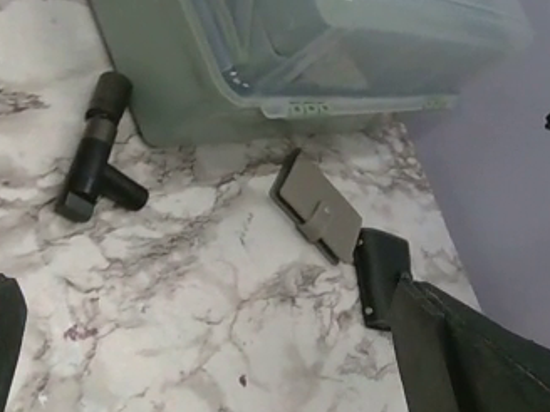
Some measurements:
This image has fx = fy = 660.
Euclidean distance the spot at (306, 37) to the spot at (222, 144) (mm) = 195
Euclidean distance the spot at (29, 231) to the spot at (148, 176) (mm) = 122
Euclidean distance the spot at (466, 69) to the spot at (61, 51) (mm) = 400
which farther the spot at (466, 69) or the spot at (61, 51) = spot at (466, 69)
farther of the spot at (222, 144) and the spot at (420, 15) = spot at (222, 144)
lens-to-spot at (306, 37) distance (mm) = 433
